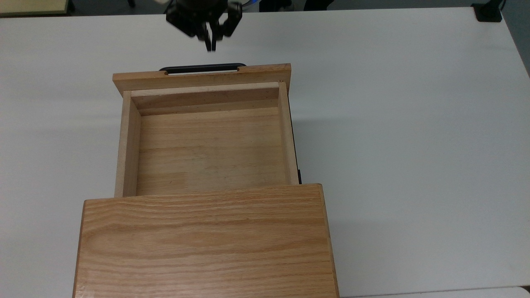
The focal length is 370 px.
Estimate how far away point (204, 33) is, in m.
0.655
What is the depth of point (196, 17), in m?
0.608
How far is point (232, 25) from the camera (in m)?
0.636
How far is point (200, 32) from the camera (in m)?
0.649
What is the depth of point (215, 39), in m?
0.669
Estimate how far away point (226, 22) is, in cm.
65.7
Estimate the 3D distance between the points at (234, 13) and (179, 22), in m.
0.097
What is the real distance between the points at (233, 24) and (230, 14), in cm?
1.8
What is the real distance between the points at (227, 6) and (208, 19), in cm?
3.9
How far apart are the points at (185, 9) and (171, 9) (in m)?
0.031
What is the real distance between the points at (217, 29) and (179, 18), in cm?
6.5
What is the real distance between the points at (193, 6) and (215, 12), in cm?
5.4
